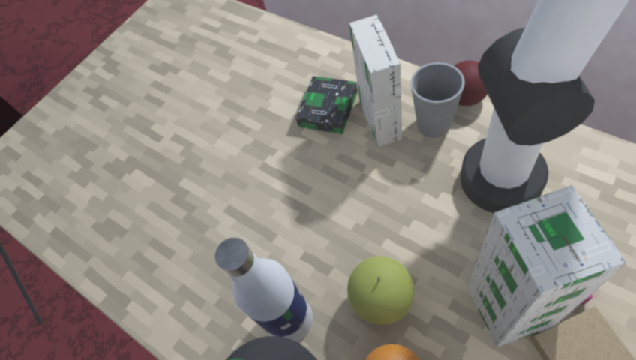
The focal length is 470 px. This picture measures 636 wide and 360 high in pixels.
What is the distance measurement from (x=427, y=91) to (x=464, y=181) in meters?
0.15

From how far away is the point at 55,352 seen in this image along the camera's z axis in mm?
1395

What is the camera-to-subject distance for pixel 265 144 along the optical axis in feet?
2.44

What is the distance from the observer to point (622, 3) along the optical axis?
0.36 m

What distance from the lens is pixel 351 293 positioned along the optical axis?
1.787ft

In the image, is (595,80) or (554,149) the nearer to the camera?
(554,149)

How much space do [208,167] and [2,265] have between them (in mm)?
1262

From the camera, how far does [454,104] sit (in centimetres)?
62.7

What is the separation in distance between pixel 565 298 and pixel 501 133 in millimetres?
189

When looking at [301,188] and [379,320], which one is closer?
[379,320]

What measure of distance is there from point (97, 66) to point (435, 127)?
2.138ft

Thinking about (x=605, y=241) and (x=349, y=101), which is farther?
(x=349, y=101)

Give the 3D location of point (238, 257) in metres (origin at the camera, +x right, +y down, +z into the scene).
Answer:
(-0.068, 0.066, 0.398)

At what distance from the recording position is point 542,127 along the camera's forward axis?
46.6 cm

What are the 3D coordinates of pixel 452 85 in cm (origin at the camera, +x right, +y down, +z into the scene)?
(18.8, -13.2, 65.6)

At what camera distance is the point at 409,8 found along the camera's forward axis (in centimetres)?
101.0

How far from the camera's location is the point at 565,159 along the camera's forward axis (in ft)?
2.12
